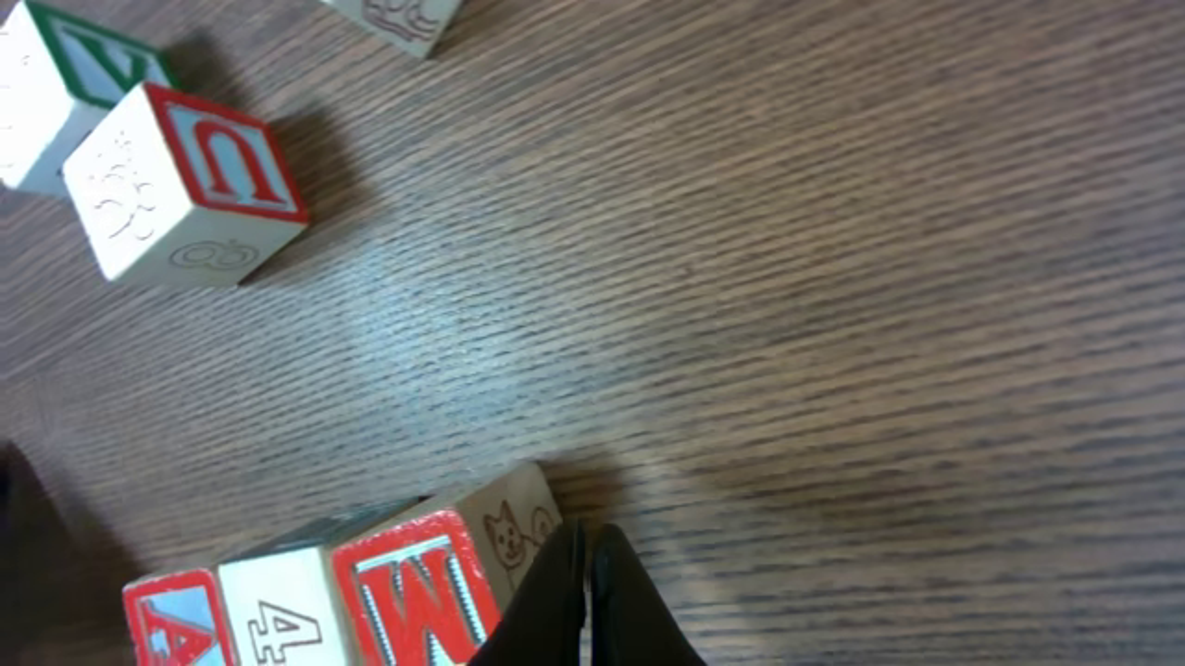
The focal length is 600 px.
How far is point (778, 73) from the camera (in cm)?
10.4
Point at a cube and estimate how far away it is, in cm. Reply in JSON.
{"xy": [182, 191], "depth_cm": 11.4}
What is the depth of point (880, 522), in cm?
10.1
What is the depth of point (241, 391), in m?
0.152
